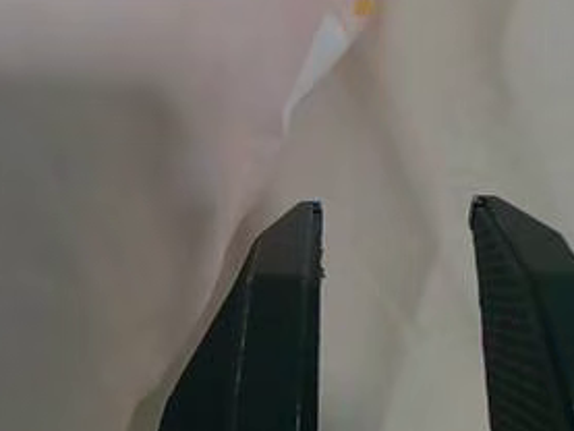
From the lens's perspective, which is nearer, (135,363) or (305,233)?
(305,233)

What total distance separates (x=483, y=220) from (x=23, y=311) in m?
0.09

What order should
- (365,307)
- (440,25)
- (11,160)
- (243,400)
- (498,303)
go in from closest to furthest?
(243,400) < (498,303) < (11,160) < (365,307) < (440,25)

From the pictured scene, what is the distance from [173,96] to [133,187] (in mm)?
20

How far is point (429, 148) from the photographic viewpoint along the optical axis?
0.882 ft

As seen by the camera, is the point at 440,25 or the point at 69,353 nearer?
the point at 69,353

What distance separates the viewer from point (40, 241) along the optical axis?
153 millimetres

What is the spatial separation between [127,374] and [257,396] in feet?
0.33

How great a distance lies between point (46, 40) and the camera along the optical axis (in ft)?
0.50

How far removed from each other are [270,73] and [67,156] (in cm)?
5.4

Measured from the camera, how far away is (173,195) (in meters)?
0.17

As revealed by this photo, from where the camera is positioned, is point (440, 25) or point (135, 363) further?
point (440, 25)

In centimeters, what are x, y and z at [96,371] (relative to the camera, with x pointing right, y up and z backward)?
(-3.6, -2.9, -16.4)

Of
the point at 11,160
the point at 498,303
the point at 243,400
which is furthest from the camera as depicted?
the point at 11,160

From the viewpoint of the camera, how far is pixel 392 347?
24.5 centimetres

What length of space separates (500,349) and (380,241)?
160 mm

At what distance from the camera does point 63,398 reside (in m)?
0.16

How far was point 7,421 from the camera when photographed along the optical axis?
15.2cm

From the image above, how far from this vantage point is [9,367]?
15.2cm

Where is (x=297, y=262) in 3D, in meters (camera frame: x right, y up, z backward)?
(0.001, -0.005, -0.092)

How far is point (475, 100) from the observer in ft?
0.90

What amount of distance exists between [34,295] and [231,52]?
0.06 m

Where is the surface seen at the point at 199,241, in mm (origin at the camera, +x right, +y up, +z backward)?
(-18, -5, -181)
